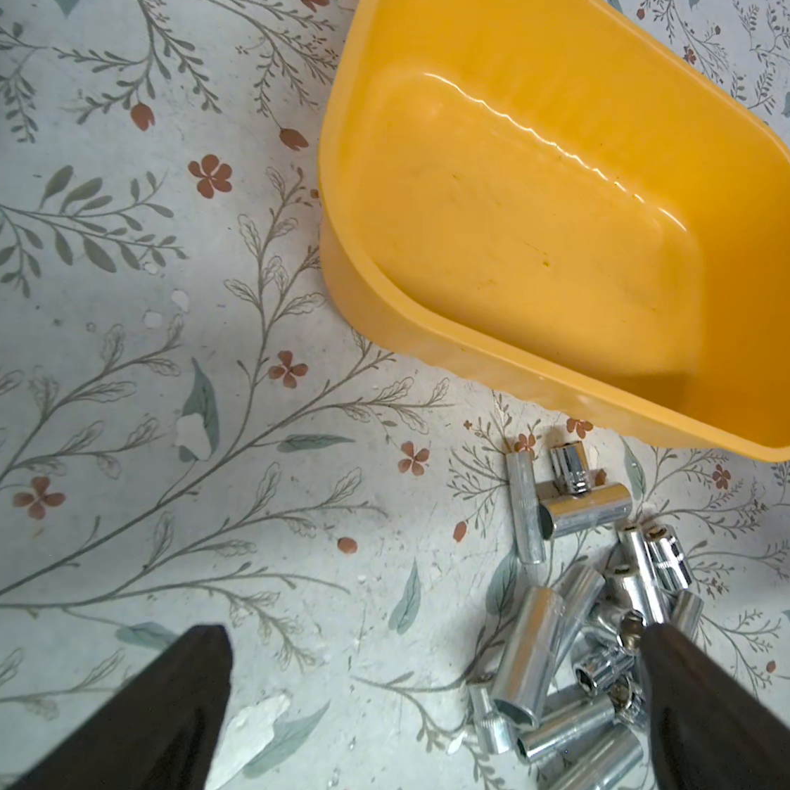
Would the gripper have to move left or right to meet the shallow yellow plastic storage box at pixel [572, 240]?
Right

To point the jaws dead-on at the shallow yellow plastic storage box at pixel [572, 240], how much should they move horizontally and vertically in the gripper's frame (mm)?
Right by 67mm / up by 37mm

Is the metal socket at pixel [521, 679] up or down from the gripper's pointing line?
Down

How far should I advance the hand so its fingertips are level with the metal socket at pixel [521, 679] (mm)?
51mm

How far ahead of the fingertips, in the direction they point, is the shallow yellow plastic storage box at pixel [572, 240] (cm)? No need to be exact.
19cm

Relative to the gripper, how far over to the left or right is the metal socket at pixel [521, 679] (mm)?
Right by 28mm

